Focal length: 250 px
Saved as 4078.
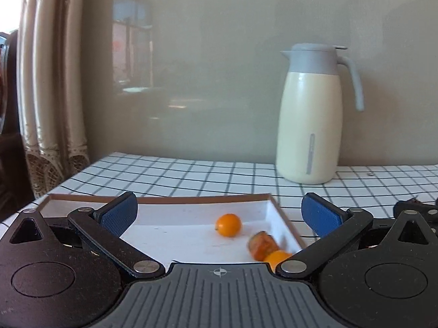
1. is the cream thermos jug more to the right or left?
right
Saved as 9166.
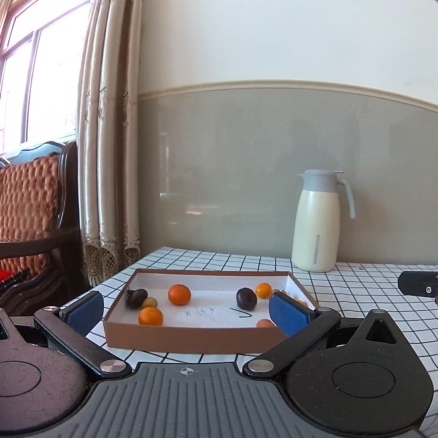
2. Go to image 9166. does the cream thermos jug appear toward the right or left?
right
